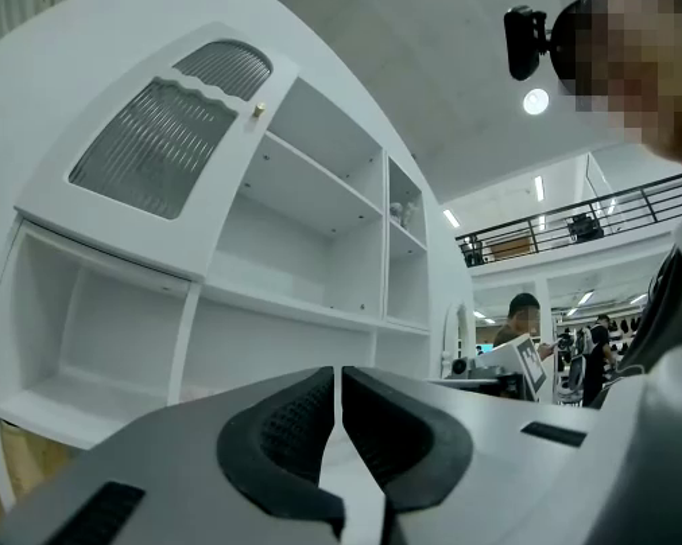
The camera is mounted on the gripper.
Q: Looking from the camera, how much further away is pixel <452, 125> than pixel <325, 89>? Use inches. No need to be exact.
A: 108 inches
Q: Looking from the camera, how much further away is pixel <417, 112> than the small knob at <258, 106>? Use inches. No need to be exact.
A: 132 inches
